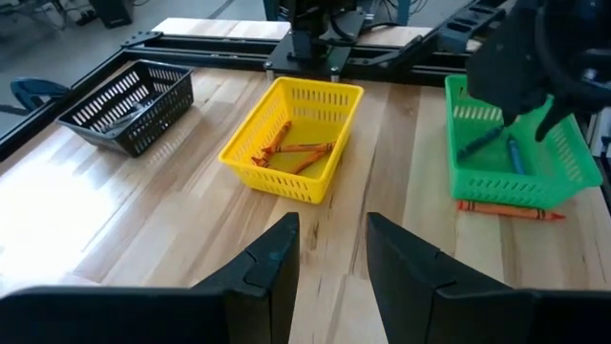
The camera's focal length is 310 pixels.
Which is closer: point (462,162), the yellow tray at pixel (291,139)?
Point (462,162) sits closer.
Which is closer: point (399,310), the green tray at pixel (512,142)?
Point (399,310) sits closer.
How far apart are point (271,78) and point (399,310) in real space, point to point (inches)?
I'd say 18.3in.
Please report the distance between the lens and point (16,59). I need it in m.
Looks like 2.759m.
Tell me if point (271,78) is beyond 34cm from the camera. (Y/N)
Y
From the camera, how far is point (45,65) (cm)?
Its depth is about 263.3cm.
